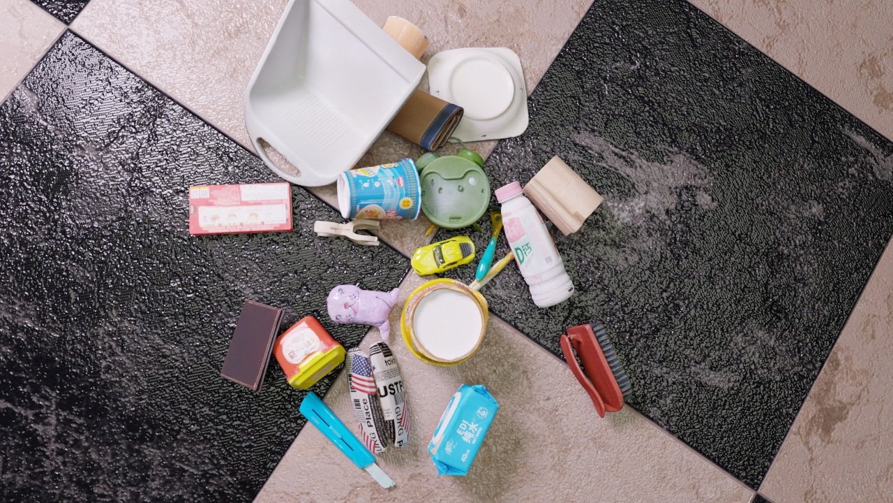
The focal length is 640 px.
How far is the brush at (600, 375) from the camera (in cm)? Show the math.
Opposite edges: (576, 326), (617, 411)
Real span across the line of sight ≈ 14.9 cm
Span in the image = √((617 - 576)² + (411 - 326)²) = 94 px
Distance = focal length · real span / span in the image = 640 · 14.9 / 94 = 101.4 cm
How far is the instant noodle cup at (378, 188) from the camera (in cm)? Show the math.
Opposite edges: (336, 189), (421, 188)
Real span across the line of sight ≈ 12.8 cm
Span in the image = √((421 - 336)² + (189 - 188)²) = 85 px
Distance = focal length · real span / span in the image = 640 · 12.8 / 85 = 96.4 cm
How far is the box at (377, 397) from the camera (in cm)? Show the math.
Opposite edges: (357, 347), (381, 452)
Real span across the line of sight ≈ 16.2 cm
Span in the image = √((381 - 357)² + (452 - 347)²) = 108 px
Distance = focal length · real span / span in the image = 640 · 16.2 / 108 = 96.0 cm
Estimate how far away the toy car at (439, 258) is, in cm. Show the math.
Opposite edges: (411, 266), (475, 246)
Real span across the line of sight ≈ 10.6 cm
Span in the image = √((475 - 411)² + (266 - 246)²) = 67 px
Distance = focal length · real span / span in the image = 640 · 10.6 / 67 = 101.3 cm
